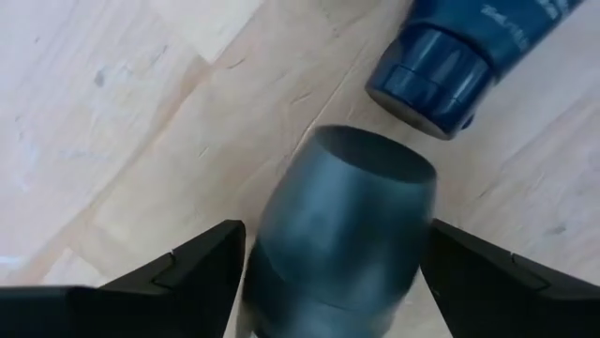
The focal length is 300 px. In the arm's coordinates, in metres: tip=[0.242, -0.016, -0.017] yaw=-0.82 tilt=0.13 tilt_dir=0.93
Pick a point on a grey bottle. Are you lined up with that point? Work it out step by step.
Grey bottle: at (342, 230)
Going straight down, the gripper lands at: (330, 225)
Error right in the picture ≈ 0.000 m
Error up in the picture ≈ 0.012 m
Picture right, in the arm's axes = (cos(yaw), sin(yaw)) = (cos(-0.82), sin(-0.82)) = (0.682, -0.731)
Picture up, in the arm's axes = (-sin(yaw), cos(yaw)) = (0.731, 0.682)
Move = error right * picture right + error up * picture up = 0.000 * (0.682, -0.731) + 0.012 * (0.731, 0.682) = (0.009, 0.008) m
New position = tip + move = (0.242, -0.016) + (0.009, 0.008) = (0.251, -0.008) m
Distance to move = sqrt(0.009^2 + 0.008^2) = 0.012 m
Lined up (within 0.02 m)? 0.012 < 0.02, so yes
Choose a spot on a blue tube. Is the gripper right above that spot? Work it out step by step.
Blue tube: at (469, 47)
Going straight down, the gripper lands at: (330, 225)
Error right in the picture ≈ 0.029 m
Error up in the picture ≈ 0.055 m
Picture right, in the arm's axes = (cos(yaw), sin(yaw)) = (cos(-0.82), sin(-0.82)) = (0.682, -0.731)
Picture up, in the arm's axes = (-sin(yaw), cos(yaw)) = (0.731, 0.682)
Move = error right * picture right + error up * picture up = 0.029 * (0.682, -0.731) + 0.055 * (0.731, 0.682) = (0.060, 0.016) m
New position = tip + move = (0.242, -0.016) + (0.060, 0.016) = (0.302, 0.000) m
Distance to move = sqrt(0.060^2 + 0.016^2) = 0.062 m
Lined up (within 0.02 m)? 0.062 >= 0.02, so no
